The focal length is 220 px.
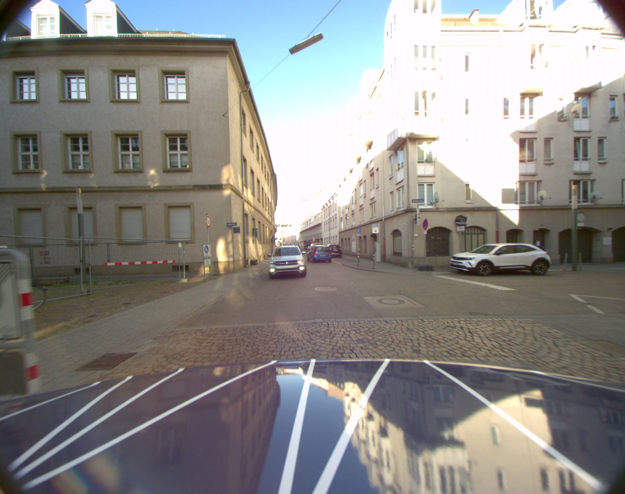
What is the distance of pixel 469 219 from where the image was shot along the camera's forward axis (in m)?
13.6

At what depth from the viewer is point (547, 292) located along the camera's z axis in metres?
7.29

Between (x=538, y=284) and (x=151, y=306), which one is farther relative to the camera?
(x=538, y=284)

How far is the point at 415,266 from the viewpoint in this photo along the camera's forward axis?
1344 centimetres

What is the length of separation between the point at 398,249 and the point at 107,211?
60.1 feet

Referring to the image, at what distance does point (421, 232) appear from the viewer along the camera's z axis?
13429mm

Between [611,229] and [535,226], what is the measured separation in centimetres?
494

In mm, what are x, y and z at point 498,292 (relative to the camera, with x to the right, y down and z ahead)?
(6112, 1420, 7267)

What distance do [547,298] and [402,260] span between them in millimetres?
7994

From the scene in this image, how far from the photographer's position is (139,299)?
7297 millimetres

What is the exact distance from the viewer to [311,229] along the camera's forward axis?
63.4 m

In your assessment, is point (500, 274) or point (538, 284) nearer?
point (538, 284)

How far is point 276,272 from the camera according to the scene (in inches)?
387

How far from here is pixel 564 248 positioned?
46.9ft

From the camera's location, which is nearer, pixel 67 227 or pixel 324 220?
pixel 67 227

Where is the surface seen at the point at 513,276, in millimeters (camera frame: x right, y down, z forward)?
(10273, 1365, 11287)

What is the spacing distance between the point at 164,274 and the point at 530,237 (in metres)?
22.4

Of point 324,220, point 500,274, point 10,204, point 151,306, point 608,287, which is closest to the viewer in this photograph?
point 151,306

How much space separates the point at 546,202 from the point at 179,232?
2281cm

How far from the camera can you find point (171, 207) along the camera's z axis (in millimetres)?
12880

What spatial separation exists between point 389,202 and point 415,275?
6628mm

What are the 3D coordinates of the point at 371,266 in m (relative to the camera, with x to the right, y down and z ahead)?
(4.19, 1.21, 15.84)

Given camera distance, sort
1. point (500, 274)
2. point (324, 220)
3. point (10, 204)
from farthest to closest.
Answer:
1. point (324, 220)
2. point (10, 204)
3. point (500, 274)
